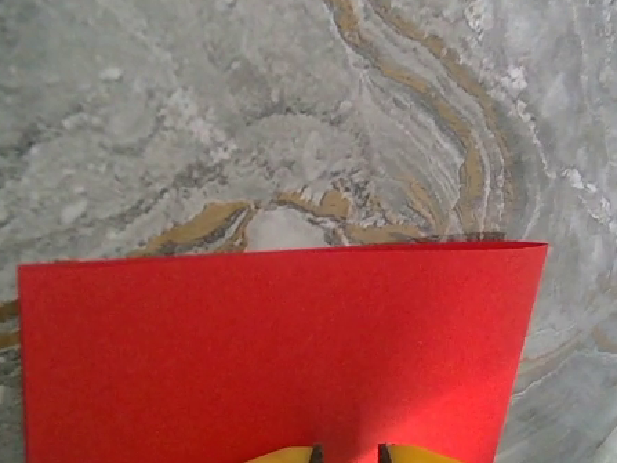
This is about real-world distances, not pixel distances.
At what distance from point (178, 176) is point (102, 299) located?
0.056ft

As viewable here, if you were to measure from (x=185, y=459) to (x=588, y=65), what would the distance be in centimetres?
10.8

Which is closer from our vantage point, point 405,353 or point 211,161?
point 211,161

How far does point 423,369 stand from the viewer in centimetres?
10.0

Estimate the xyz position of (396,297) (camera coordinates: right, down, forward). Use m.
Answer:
(0.015, 0.011, 0.091)

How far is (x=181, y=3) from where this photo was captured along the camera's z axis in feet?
0.21

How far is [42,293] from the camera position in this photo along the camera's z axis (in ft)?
0.20

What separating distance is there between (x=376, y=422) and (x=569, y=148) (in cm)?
7.1

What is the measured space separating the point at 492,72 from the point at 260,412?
7.0cm

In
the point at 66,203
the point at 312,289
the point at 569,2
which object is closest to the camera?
the point at 66,203

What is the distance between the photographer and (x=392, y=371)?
0.313 feet

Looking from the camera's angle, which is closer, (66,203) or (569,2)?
(66,203)

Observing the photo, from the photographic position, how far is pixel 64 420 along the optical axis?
65 mm

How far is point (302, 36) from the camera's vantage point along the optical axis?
0.07 m

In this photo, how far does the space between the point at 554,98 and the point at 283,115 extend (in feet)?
0.21

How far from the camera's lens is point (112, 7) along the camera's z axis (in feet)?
0.20

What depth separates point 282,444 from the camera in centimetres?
8.5

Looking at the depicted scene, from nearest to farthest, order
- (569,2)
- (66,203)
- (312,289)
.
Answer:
(66,203), (312,289), (569,2)

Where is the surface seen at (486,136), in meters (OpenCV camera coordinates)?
(0.033, -0.017, 0.099)

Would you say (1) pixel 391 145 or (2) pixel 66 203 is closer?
(2) pixel 66 203

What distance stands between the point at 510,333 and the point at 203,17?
0.286 feet

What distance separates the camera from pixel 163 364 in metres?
0.07

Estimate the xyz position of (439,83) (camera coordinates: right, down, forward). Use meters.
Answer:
(0.021, -0.024, 0.089)
